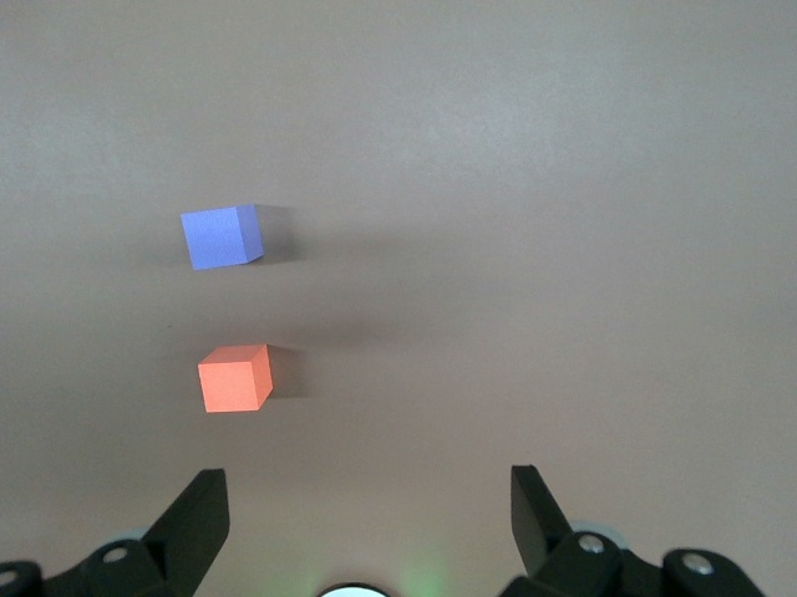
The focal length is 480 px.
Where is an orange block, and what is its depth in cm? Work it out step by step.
Location: (237, 382)
Edges: (201, 382), (270, 375)
Size in the image = sqrt((270 - 201)^2 + (382 - 375)^2) = 69 px
Actual size ≈ 7.9 cm
Distance from the camera = focal length * actual size / size in the image = 480 * 7.9 / 69 = 55.0 cm
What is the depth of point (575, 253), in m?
0.562
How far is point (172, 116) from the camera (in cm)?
53.6
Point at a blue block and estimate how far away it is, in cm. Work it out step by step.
Location: (222, 236)
Edges: (187, 242), (260, 232)
Size in the image = sqrt((260 - 187)^2 + (242 - 232)^2) = 74 px
Actual size ≈ 7.9 cm
Distance from the camera = focal length * actual size / size in the image = 480 * 7.9 / 74 = 51.2 cm
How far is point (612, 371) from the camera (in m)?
0.598
